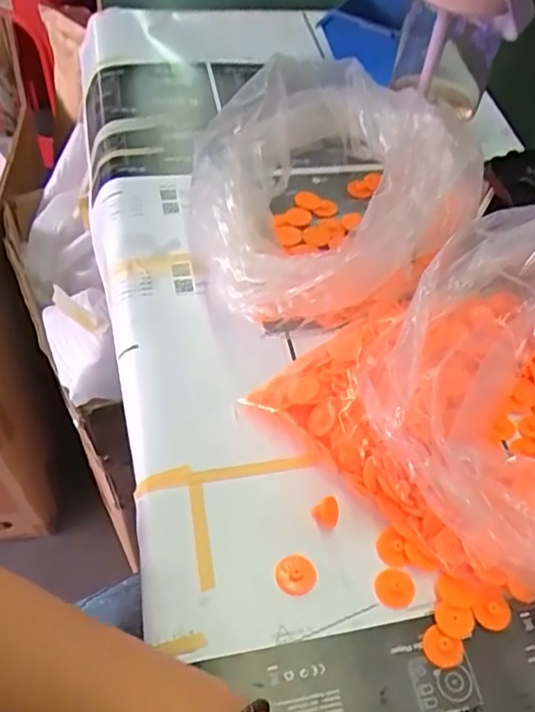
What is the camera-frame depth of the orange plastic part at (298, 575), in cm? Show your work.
Edge pixels: (296, 554), (296, 597)
Physical span across the view ≈ 2.4 cm
Span in pixels = 597 − 554 = 43 px
Focal length ≈ 610 px
Distance = focal length × physical span / span in pixels = 610 × 2.4 / 43 = 34.0 cm
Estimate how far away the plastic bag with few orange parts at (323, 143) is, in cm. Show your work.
Edge pixels: (189, 191), (481, 191)
Physical span across the view ≈ 21.5 cm
Span in pixels = 481 − 189 = 292 px
Distance = focal length × physical span / span in pixels = 610 × 21.5 / 292 = 44.9 cm
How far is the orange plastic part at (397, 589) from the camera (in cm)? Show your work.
Edge pixels: (394, 568), (394, 609)
Physical span across the view ≈ 2.3 cm
Span in pixels = 609 − 568 = 41 px
Distance = focal length × physical span / span in pixels = 610 × 2.3 / 41 = 34.2 cm
